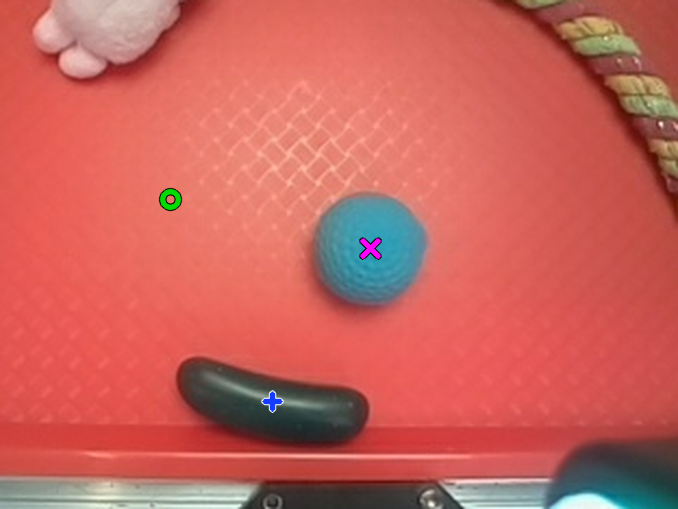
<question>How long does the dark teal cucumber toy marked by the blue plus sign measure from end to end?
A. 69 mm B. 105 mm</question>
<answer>A</answer>
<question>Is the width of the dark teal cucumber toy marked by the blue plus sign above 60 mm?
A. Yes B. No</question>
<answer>B</answer>
